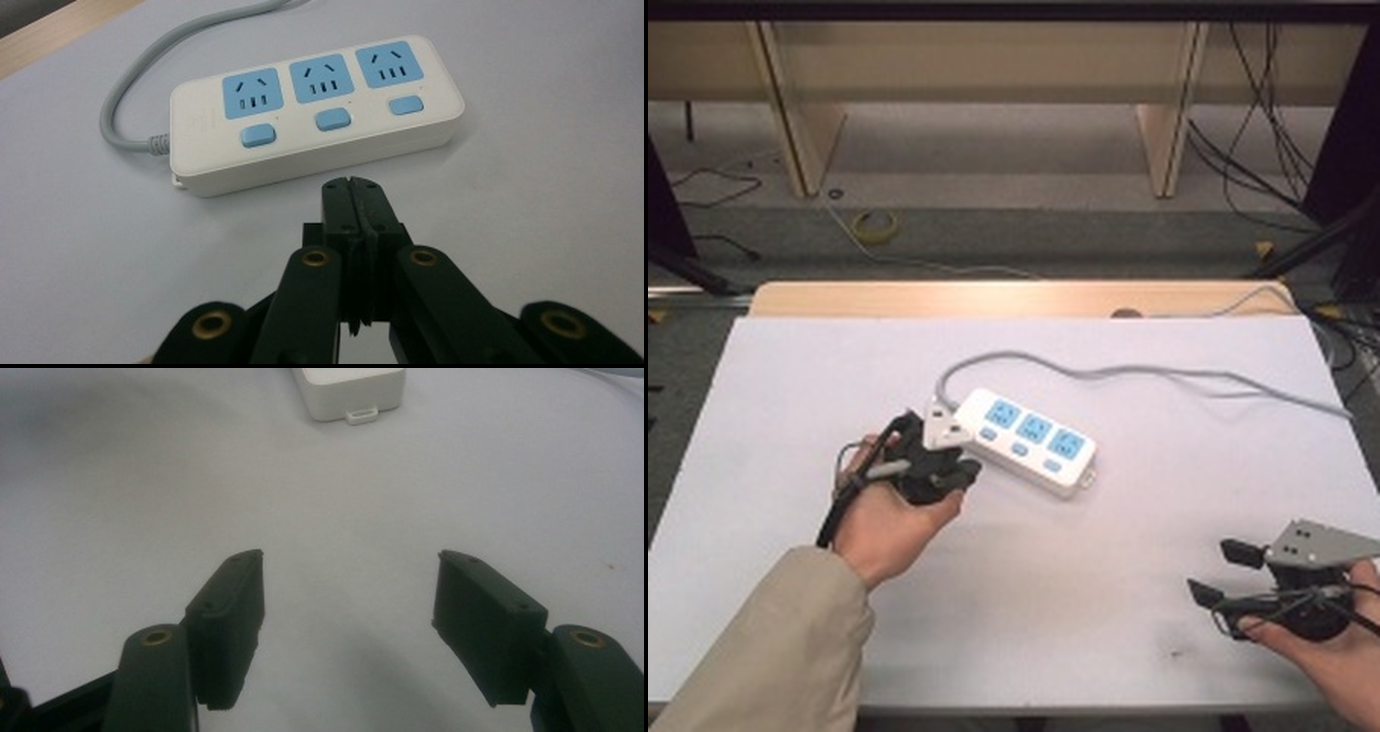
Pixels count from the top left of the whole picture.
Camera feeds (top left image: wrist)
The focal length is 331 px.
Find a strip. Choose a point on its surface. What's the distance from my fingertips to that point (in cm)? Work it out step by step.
Where the fingertips would meet: pixel (350, 203), depth ≈ 11.4 cm
Strip: pixel (316, 110), depth ≈ 18.8 cm
Ahead = object depth − fingertip depth = 18.8 − 11.4 = 7.4 cm
Right of the fingertips ≈ -1.3 cm
Down from the fingertips ≈ -4.9 cm
Total distance = √(ahead² + right² + down²) = √(7.4² + (-1.3)² + (-4.9)²) = 9.0 cm
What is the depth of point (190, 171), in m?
0.17
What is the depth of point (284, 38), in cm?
26.2
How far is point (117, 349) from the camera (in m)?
0.16
